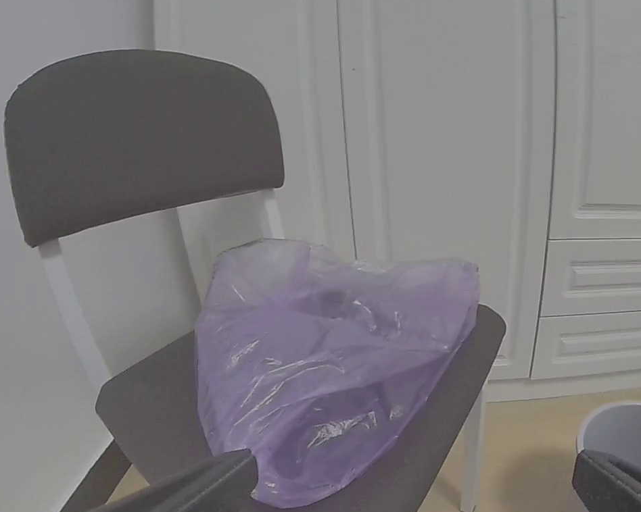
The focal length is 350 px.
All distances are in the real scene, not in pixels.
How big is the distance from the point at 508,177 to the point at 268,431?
2.018 ft

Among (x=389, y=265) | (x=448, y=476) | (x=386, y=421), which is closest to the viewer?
(x=386, y=421)

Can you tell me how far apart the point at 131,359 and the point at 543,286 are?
1.011 metres

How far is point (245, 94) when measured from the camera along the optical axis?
1.731 feet

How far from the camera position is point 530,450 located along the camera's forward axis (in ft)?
1.996

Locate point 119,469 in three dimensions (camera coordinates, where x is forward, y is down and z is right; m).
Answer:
(0.761, 0.509, -0.534)

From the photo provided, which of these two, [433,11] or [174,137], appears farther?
[433,11]

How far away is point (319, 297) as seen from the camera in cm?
37.4

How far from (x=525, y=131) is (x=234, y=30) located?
1.946ft

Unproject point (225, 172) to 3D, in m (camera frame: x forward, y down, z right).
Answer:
(0.509, -0.119, -0.138)

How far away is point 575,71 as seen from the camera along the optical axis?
0.497 meters

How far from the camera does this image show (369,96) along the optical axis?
620mm

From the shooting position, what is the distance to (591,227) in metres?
0.574

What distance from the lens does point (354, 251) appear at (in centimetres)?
72.9

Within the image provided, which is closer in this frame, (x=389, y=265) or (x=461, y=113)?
(x=389, y=265)

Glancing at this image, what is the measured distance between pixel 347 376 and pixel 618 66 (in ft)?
2.415

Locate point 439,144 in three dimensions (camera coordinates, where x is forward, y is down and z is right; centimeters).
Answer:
(61.4, -21.2, 21.2)

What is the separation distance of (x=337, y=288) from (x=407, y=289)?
0.079 m

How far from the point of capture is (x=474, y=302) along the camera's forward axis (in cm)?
37.8

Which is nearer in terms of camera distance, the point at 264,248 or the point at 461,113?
the point at 264,248

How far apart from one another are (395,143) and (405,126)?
0.120ft

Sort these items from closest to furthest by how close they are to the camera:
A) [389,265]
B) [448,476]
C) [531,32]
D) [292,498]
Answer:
1. [292,498]
2. [389,265]
3. [531,32]
4. [448,476]

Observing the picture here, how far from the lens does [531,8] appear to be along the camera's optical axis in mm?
484
